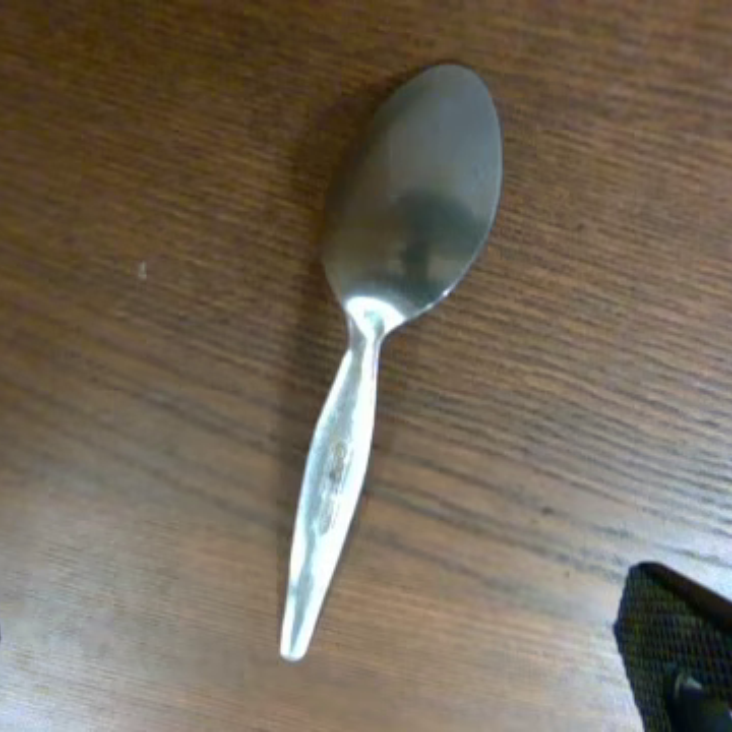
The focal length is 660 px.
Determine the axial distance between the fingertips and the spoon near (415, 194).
4.2 centimeters

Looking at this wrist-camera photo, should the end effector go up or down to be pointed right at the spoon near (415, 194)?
Up

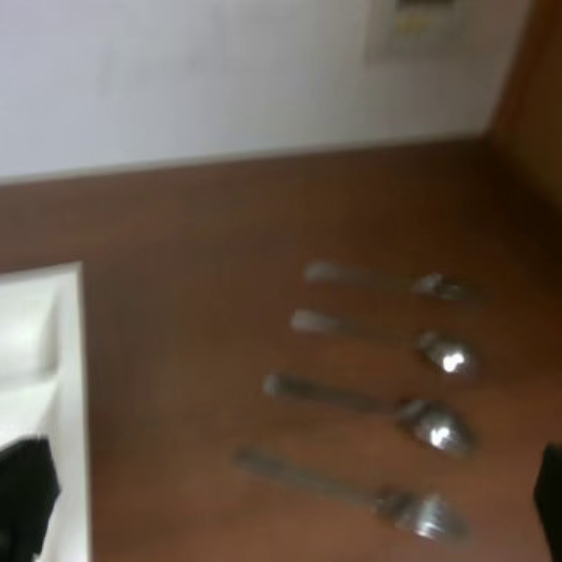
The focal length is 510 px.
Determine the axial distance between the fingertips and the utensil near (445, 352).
34.5 centimeters

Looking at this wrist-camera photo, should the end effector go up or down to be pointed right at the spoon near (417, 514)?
Down

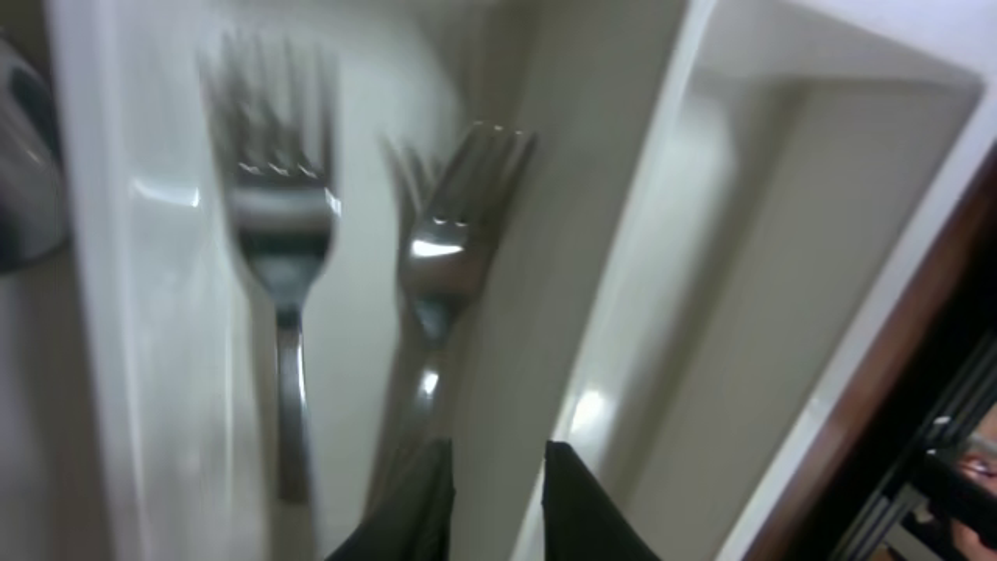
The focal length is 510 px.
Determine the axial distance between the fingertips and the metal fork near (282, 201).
5.8 centimeters

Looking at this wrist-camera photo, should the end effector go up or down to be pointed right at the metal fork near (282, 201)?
Up

